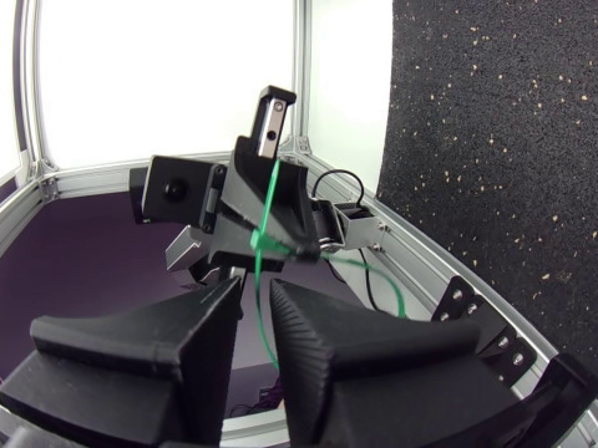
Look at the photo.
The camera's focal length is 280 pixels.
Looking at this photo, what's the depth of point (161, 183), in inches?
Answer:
6.9 in.
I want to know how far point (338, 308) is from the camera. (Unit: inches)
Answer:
2.8 in.
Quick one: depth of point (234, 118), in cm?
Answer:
71.4 cm.
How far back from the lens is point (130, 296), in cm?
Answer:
141.2 cm.
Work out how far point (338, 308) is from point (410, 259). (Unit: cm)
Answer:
36.5 cm.
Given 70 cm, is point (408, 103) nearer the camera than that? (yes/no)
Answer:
Yes.
